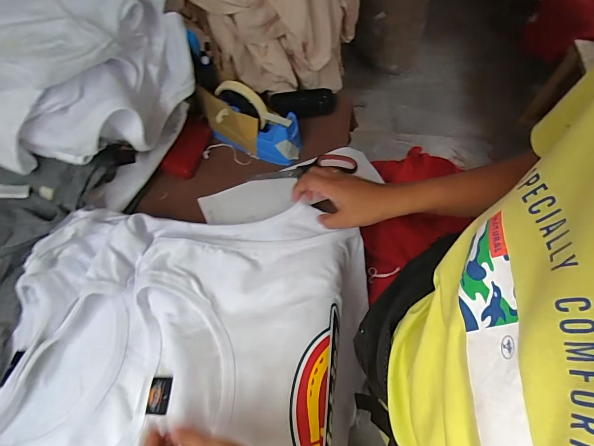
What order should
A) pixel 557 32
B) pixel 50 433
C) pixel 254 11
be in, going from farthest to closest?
pixel 557 32 > pixel 254 11 > pixel 50 433

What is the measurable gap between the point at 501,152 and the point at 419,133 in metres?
0.378

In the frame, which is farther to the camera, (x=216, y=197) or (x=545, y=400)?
(x=216, y=197)

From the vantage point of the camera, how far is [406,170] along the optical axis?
85.6 centimetres

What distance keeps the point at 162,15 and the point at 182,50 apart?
0.044 metres

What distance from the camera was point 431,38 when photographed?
178.1 cm

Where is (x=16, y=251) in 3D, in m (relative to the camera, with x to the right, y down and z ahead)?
(-0.347, 0.037, 0.444)

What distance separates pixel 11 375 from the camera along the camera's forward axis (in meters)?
0.395

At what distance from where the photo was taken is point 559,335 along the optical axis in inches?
6.88

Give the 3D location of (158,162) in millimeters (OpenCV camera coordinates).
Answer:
(-209, -90, 540)

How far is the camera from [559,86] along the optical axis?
4.871ft

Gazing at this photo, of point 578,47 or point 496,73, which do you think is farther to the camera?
point 496,73

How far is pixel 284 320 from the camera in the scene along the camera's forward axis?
0.443 metres

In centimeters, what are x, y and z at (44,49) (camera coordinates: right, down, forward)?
(-24.9, -17.0, 36.2)

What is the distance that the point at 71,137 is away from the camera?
40.1cm

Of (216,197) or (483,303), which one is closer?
(483,303)

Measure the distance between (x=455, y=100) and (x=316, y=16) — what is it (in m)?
1.426

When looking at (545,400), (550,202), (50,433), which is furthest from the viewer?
(50,433)

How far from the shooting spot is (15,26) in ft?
1.260

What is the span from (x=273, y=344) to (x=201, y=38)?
476mm

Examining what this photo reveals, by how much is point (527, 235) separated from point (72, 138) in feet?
1.462

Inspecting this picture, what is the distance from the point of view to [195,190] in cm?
56.0

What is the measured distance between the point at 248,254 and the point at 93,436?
26.8 cm
